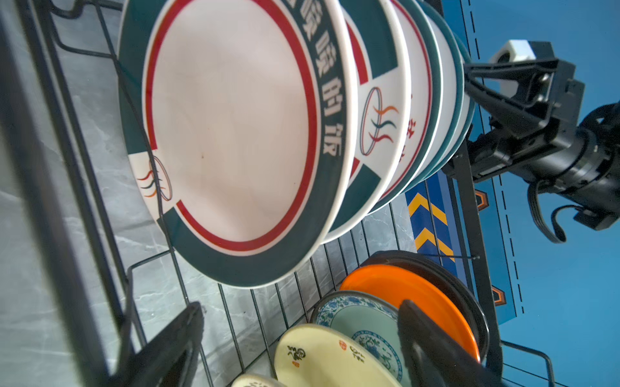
To place the cream plate at <319, 358> at the orange plate at <390, 282>, would a person move it down or up in the picture? up
Should the gripper translate right or left in the image frame to increase separation from the cream plate at <319, 358>? left
What's the horizontal direction, as seen in this image, that the orange plate at <390, 282> should be moved to line up with the gripper? left
